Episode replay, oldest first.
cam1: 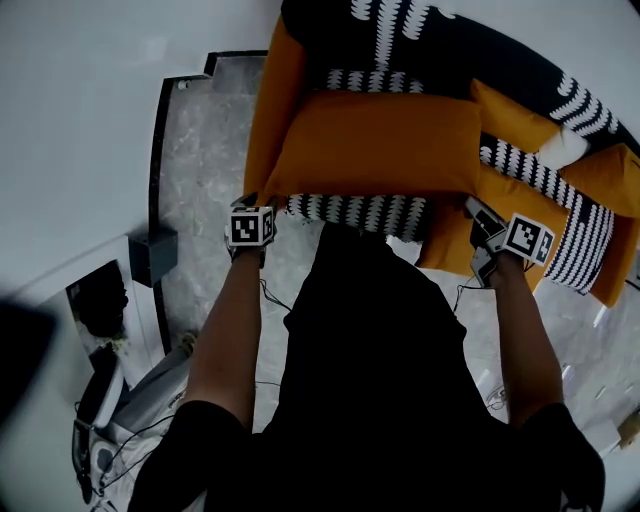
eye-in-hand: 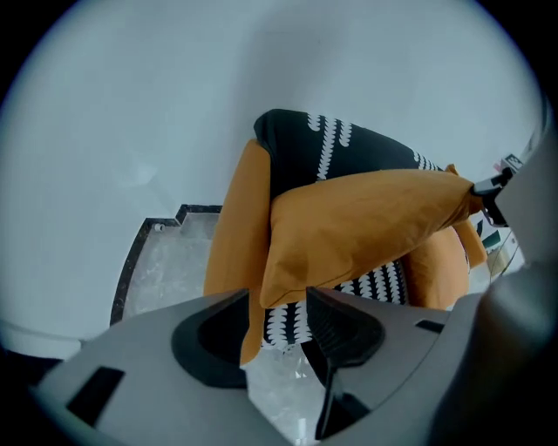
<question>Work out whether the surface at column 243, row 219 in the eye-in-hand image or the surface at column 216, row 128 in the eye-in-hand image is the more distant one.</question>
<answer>surface at column 216, row 128 in the eye-in-hand image</answer>
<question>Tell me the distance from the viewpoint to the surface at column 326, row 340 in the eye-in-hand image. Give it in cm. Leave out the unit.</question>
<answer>6.1</answer>
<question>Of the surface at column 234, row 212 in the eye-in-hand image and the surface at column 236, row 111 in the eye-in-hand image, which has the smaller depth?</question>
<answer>surface at column 234, row 212 in the eye-in-hand image</answer>
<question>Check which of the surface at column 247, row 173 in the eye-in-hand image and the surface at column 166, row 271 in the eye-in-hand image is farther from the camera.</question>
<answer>surface at column 166, row 271 in the eye-in-hand image</answer>
